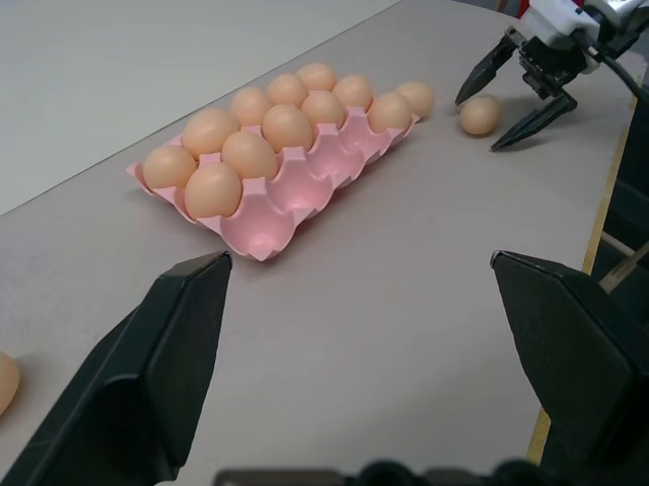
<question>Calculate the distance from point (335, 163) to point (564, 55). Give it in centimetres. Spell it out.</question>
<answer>Twenty-three centimetres</answer>
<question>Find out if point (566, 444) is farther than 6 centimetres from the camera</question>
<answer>Yes</answer>
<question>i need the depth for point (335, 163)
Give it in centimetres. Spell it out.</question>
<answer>Thirty-one centimetres</answer>
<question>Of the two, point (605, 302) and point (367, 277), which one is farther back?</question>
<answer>Point (367, 277)</answer>
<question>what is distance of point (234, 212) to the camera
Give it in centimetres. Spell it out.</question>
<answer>Twenty-seven centimetres</answer>
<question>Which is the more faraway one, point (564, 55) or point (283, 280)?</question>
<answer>Point (564, 55)</answer>
